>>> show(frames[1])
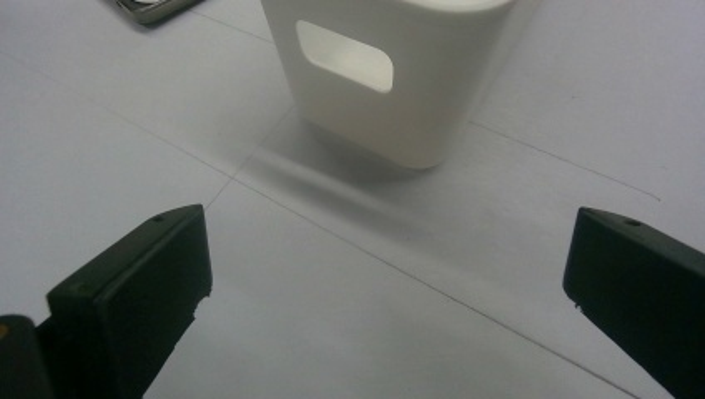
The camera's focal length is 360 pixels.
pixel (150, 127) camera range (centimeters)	20.6
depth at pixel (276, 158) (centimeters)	19.2
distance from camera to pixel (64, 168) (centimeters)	19.5
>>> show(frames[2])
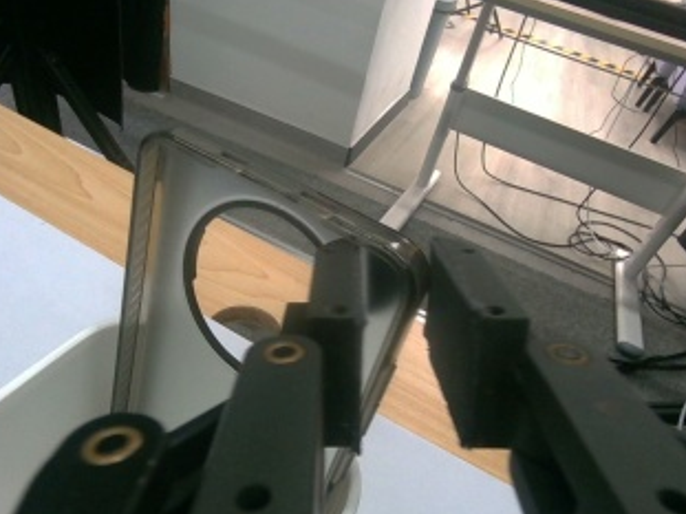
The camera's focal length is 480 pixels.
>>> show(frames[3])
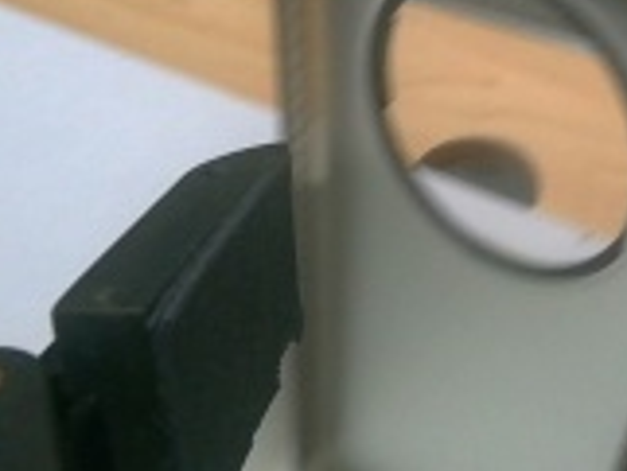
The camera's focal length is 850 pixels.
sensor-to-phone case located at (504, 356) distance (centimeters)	15.5
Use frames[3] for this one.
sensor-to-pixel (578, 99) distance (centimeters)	32.9
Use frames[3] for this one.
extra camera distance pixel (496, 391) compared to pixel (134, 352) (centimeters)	9.1
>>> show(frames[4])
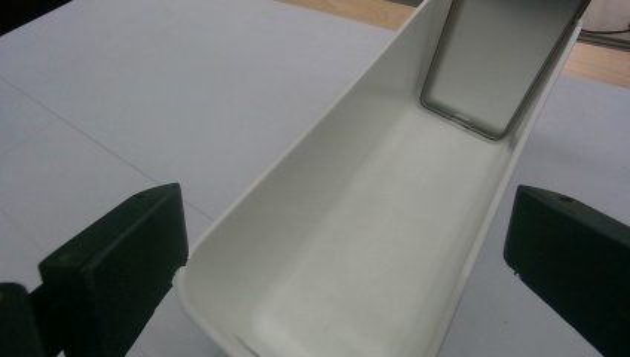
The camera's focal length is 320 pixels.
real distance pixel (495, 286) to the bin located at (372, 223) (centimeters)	8.8
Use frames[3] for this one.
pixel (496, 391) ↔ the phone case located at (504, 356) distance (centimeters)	1.1
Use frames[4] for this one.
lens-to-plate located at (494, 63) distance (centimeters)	24.6
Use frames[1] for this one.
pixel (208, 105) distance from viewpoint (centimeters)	21.1
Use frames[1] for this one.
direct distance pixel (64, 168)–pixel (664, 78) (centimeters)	34.3
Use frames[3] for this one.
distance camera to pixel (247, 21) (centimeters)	39.7
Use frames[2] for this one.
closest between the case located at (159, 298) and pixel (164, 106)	case located at (159, 298)
